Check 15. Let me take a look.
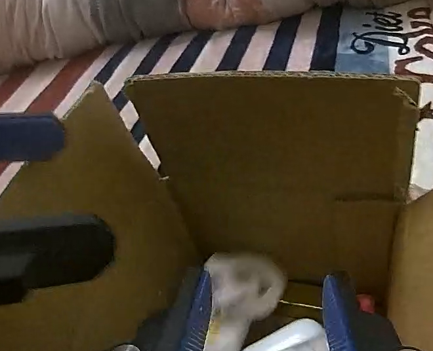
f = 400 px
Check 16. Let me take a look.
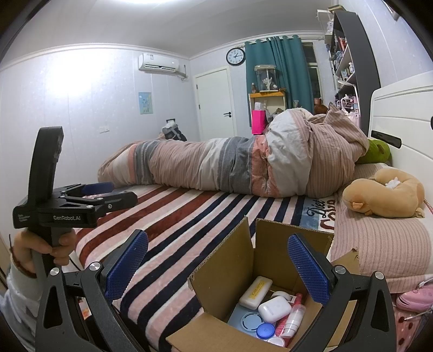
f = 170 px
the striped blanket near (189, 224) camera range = 575 mm
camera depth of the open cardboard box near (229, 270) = 229 mm
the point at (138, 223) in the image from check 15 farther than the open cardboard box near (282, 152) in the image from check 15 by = 34 mm
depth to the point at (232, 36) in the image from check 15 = 597 mm
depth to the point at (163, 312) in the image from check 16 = 257 mm
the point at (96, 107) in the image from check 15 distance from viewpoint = 189 mm
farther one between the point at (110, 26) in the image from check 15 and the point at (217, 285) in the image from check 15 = The point at (110, 26) in the image from check 15
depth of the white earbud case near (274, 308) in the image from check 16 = 206 mm
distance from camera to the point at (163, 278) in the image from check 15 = 237 mm
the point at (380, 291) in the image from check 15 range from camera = 229 mm
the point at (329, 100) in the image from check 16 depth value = 2079 mm
